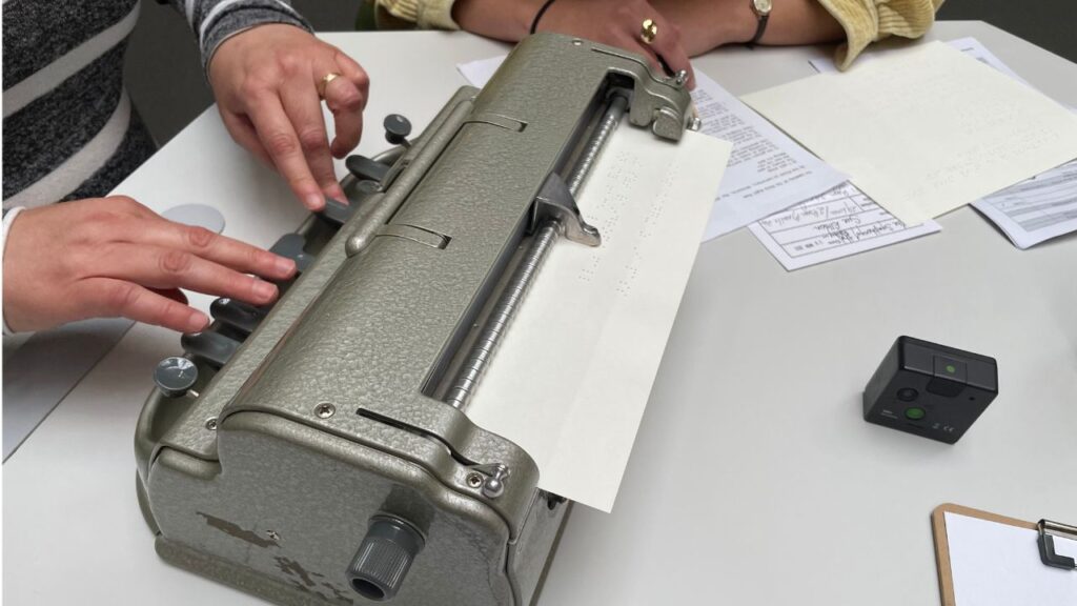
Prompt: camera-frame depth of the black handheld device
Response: 57.9 centimetres

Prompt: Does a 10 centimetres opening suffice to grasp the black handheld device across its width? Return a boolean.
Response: true

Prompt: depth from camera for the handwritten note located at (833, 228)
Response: 71.8 centimetres

